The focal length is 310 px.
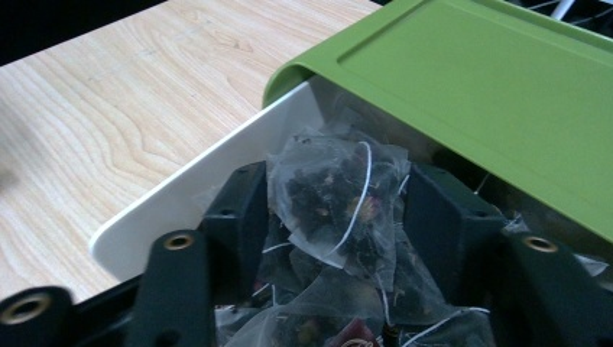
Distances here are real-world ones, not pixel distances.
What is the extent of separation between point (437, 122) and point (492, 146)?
0.066 feet

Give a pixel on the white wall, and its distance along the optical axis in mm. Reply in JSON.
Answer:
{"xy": [210, 180], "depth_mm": 120}

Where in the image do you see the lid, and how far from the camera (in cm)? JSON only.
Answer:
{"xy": [469, 80], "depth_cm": 13.0}

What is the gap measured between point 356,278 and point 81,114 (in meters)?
0.294

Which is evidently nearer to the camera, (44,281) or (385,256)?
(385,256)

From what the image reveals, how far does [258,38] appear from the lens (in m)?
0.364

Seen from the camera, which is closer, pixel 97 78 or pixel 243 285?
pixel 243 285

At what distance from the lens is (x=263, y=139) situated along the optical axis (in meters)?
0.132

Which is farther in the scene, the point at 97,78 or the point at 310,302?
the point at 97,78

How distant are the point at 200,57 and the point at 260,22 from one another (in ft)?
0.320

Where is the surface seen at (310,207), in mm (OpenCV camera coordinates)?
(1, 9, 89)

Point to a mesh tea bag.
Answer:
[333, 193]

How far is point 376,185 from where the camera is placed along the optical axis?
0.093 m

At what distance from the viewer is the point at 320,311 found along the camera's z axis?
0.095 m

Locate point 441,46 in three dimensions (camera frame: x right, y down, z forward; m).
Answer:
(0.063, -0.059, 0.145)

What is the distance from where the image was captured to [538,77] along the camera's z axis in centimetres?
13.4

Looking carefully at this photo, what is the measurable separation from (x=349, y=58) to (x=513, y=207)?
85 millimetres

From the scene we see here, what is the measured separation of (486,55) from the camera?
0.468ft

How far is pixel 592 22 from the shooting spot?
150.0cm

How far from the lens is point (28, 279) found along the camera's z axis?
0.194 meters
